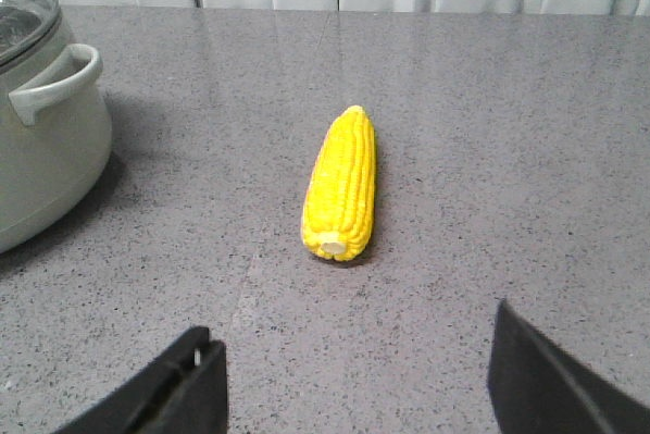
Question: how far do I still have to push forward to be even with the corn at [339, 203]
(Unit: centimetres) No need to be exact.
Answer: 25 cm

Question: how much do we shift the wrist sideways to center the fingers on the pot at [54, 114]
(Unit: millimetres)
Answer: left by 205 mm

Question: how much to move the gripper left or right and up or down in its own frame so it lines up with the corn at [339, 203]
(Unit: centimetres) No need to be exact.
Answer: left by 1 cm / down by 5 cm

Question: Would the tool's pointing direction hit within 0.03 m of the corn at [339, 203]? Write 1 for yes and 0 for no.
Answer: 0

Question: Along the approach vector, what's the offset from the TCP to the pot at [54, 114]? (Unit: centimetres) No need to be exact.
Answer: 27 cm

